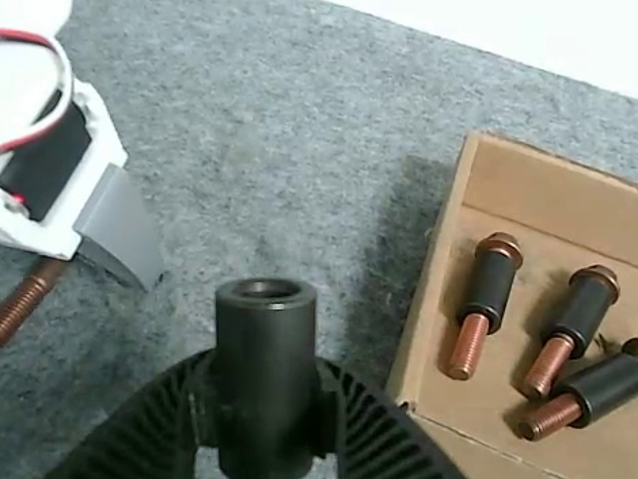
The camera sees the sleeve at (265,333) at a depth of 109mm.
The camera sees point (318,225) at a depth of 274mm.
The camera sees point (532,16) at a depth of 405mm.
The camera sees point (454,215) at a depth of 238mm.
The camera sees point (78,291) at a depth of 224mm.
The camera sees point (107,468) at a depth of 87mm.
